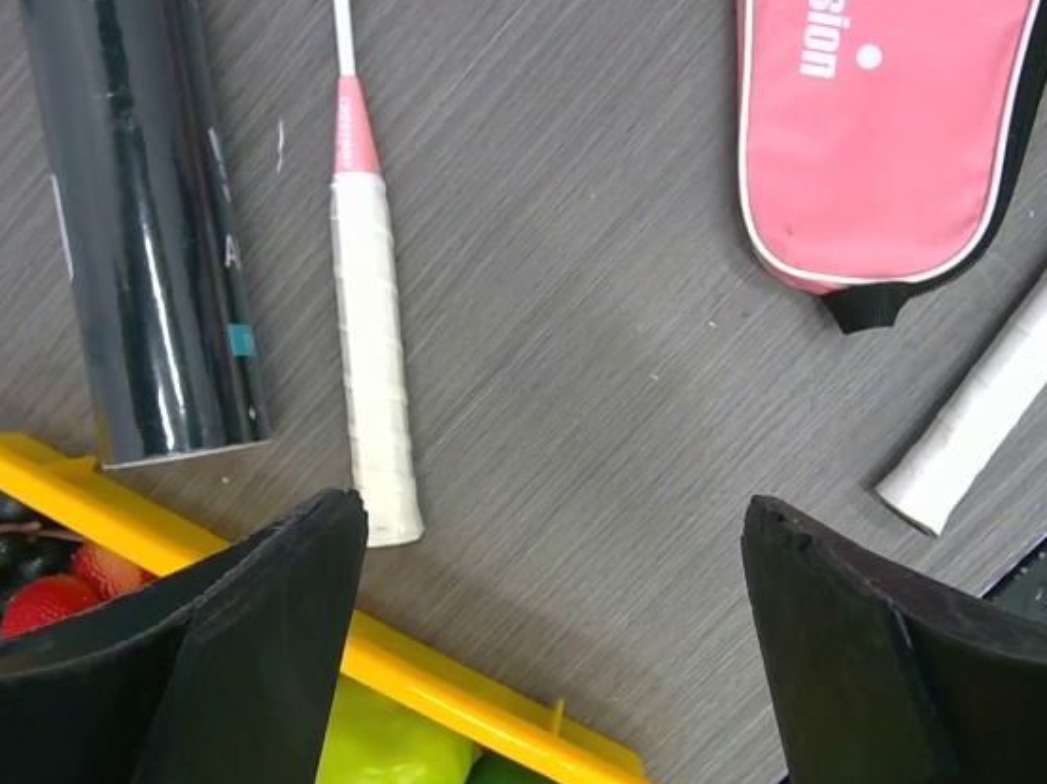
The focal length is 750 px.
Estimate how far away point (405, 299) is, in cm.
34.0
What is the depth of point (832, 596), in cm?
10.0
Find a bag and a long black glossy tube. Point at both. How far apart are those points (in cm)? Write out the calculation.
Bag: pixel (892, 74), depth ≈ 30.3 cm
Long black glossy tube: pixel (110, 25), depth ≈ 28.5 cm
Difference across the image ≈ 31.2 cm
Depth difference = 30.3 - 28.5 = 1.8 cm
Distance = √(difference across the image² + depth difference²) = √(31.2² + 1.8²) = 31.3 cm
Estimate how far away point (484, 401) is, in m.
0.340
